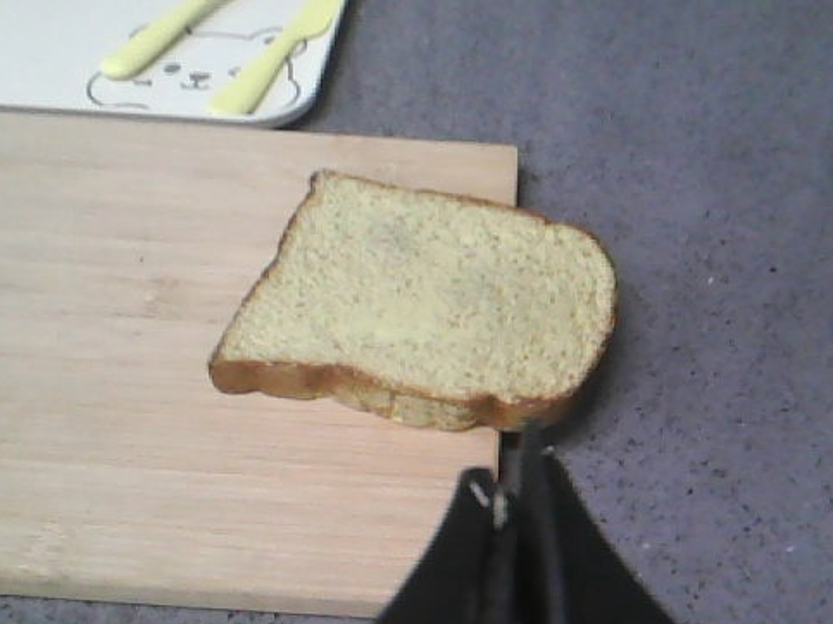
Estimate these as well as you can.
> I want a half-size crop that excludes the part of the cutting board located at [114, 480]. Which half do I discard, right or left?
Left
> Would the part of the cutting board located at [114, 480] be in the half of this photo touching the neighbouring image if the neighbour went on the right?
No
